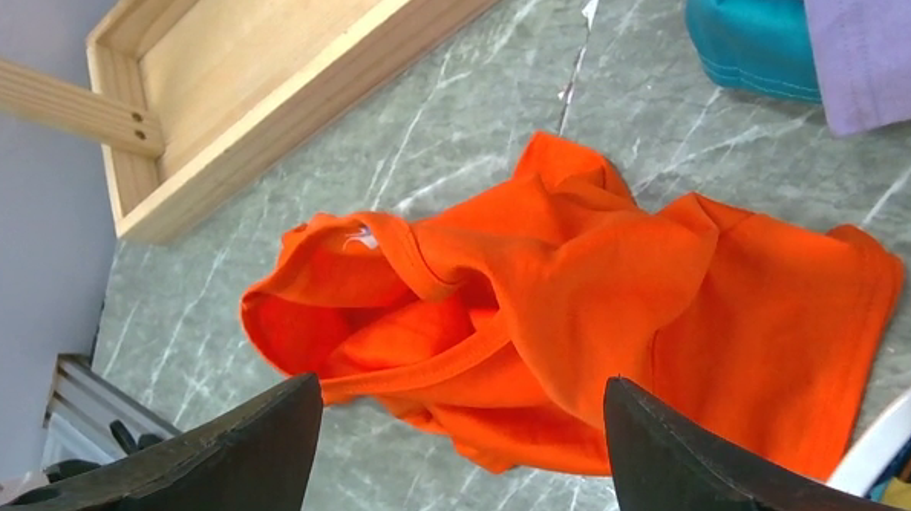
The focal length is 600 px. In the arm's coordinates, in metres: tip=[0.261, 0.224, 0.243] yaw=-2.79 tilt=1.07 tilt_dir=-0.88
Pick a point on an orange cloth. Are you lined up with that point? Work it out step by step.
Orange cloth: pixel (493, 345)
Where the gripper would land if lowered vertically: (673, 381)
Error right in the image ≈ -0.075 m
Error up in the image ≈ 0.019 m
Image right, in the arm's axes = (cos(yaw), sin(yaw)) = (cos(-2.79), sin(-2.79)) = (-0.939, -0.344)
Image up, in the arm's axes = (-sin(yaw), cos(yaw)) = (0.344, -0.939)
Move = error right * image right + error up * image up = -0.075 * (-0.939, -0.344) + 0.019 * (0.344, -0.939) = (0.077, 0.008) m
Target = tip + move = (0.261, 0.224) + (0.077, 0.008) = (0.338, 0.232) m
Length of the move = sqrt(0.077^2 + 0.008^2) = 0.077 m
Lined up (within 0.02 m)? 0.077 >= 0.02, so no
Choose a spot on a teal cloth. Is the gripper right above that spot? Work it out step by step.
Teal cloth: pixel (749, 31)
Where the gripper would land if lowered vertically: (673, 381)
Error right in the image ≈ 0.049 m
Error up in the image ≈ 0.163 m
Image right, in the arm's axes = (cos(yaw), sin(yaw)) = (cos(-2.79), sin(-2.79)) = (-0.939, -0.344)
Image up, in the arm's axes = (-sin(yaw), cos(yaw)) = (0.344, -0.939)
Move = error right * image right + error up * image up = 0.049 * (-0.939, -0.344) + 0.163 * (0.344, -0.939) = (0.010, -0.170) m
Target = tip + move = (0.261, 0.224) + (0.010, -0.170) = (0.271, 0.054) m
Length of the move = sqrt(0.010^2 + (-0.170)^2) = 0.170 m
Lined up (within 0.02 m)? 0.170 >= 0.02, so no
